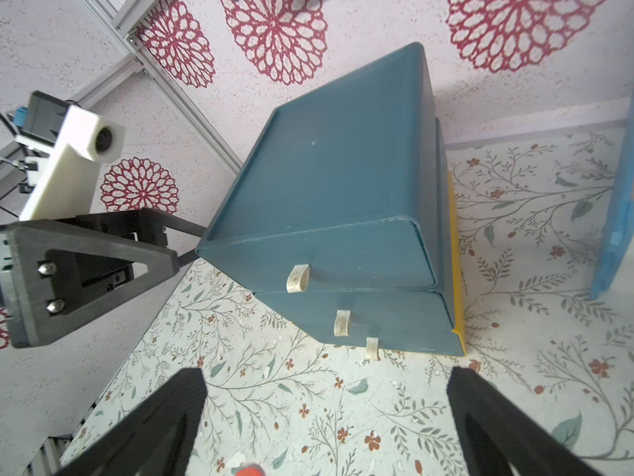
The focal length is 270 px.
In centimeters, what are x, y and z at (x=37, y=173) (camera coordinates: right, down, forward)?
(-19.9, -4.3, 19.5)

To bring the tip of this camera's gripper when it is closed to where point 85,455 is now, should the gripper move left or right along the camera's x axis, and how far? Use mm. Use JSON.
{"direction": "left", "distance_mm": 56}

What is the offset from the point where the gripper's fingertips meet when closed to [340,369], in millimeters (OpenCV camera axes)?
(27, 110, 253)

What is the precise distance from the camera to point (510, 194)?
36.0 cm

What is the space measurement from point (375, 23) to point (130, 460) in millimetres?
521

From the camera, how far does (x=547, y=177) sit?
0.345m

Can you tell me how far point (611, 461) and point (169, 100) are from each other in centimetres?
95.6

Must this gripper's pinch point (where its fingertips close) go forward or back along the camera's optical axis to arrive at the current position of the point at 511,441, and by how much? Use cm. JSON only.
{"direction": "back", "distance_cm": 2.8}

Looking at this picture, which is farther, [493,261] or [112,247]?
[493,261]

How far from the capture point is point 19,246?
0.149 metres

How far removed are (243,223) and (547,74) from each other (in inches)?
18.37

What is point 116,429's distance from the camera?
69 mm

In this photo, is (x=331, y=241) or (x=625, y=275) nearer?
(x=331, y=241)

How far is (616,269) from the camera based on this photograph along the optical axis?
0.228 metres

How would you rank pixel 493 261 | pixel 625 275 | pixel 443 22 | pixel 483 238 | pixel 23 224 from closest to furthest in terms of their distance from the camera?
pixel 23 224, pixel 625 275, pixel 493 261, pixel 483 238, pixel 443 22

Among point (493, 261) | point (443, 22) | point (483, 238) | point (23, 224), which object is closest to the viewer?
point (23, 224)

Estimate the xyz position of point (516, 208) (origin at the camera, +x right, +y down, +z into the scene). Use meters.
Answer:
(0.266, -0.037, 0.345)

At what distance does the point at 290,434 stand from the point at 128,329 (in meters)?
0.568

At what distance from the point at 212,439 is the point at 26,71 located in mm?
722

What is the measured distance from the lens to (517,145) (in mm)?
398

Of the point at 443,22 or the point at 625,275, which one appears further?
the point at 443,22

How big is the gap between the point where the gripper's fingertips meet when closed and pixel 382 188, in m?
0.108

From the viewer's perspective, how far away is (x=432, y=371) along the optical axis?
293mm

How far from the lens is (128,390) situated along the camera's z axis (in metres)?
0.544

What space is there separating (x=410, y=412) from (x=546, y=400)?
0.403 feet

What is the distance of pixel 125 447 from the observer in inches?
2.60

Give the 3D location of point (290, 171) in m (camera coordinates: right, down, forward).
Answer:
(-0.023, -0.055, 0.237)
